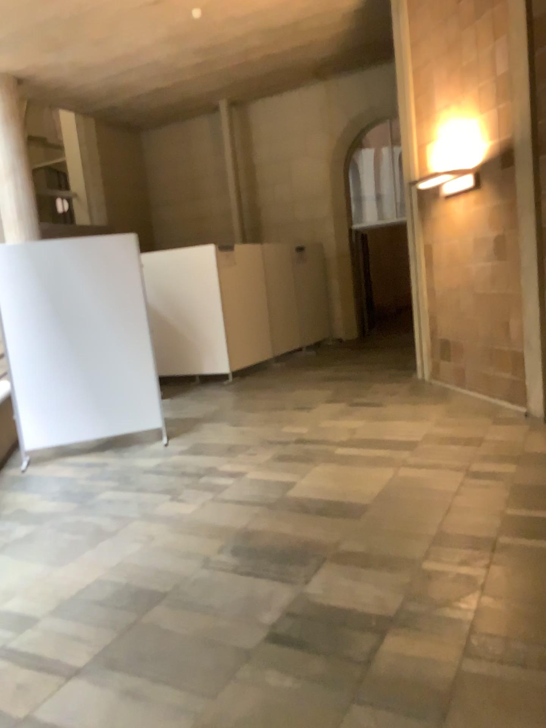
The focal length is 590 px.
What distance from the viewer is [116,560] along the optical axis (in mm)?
3225

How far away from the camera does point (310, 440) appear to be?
4.95m

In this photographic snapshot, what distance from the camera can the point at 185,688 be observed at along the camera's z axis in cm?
215

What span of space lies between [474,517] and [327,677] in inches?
59.4

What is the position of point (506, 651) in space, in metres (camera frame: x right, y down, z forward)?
(0.85, 1.06, 2.19)

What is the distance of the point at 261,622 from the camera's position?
2.51m

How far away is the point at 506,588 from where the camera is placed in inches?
101

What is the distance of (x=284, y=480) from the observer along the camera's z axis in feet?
13.7

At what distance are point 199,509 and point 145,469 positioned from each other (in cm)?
109

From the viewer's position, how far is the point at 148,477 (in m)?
4.54

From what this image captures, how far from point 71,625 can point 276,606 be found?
0.91m

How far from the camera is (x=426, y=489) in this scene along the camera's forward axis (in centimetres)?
378

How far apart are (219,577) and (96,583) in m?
0.63

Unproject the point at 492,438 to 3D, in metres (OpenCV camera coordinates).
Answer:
(1.68, 0.59, 4.57)

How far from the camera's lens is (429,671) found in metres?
2.12

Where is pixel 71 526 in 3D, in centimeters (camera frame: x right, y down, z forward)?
(-129, 104, 377)
